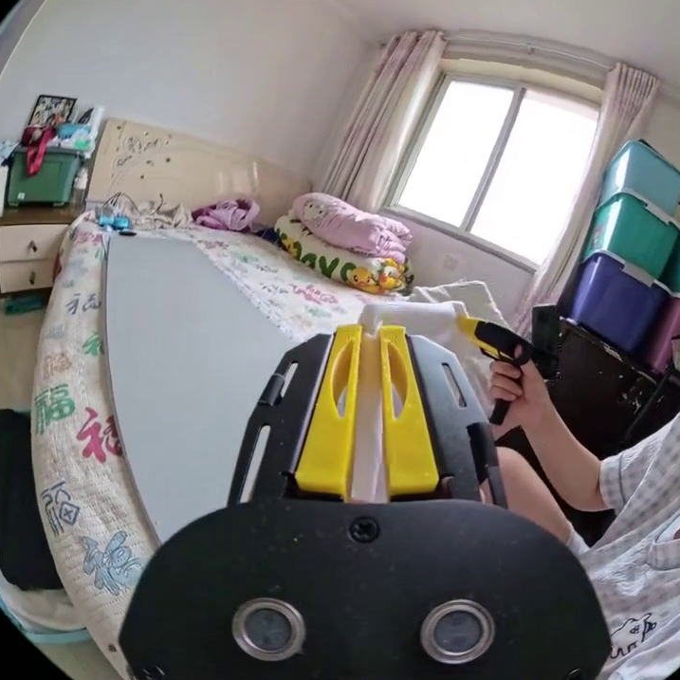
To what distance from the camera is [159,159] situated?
55.08 inches

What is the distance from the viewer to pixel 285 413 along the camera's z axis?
82mm

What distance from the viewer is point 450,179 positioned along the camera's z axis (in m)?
1.84

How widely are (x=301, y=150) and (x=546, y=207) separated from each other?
7.463ft

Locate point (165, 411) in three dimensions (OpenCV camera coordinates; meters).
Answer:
(-0.292, 0.121, 0.387)

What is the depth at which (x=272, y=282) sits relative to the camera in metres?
1.16

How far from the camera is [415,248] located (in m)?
1.91

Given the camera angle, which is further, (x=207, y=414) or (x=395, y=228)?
(x=395, y=228)

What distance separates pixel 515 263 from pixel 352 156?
1637 millimetres

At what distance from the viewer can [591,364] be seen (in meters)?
0.82

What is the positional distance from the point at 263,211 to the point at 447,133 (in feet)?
5.90

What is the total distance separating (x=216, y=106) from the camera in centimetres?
145.2

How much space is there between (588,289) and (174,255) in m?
1.87

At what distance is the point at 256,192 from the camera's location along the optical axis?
2.11 metres

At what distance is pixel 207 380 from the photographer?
488mm

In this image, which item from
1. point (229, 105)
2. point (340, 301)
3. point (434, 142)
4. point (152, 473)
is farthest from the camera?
point (434, 142)

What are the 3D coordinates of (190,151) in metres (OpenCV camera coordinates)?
(-1.184, -1.380, 1.527)

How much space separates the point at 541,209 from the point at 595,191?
50.0cm

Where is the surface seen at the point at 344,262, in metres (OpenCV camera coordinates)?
(0.023, -0.460, 1.536)

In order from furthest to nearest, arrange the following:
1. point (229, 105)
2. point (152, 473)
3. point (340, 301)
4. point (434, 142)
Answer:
point (434, 142), point (229, 105), point (340, 301), point (152, 473)

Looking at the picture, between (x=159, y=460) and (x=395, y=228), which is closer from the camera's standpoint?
(x=159, y=460)

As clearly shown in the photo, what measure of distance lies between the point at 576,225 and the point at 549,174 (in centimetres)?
63.1
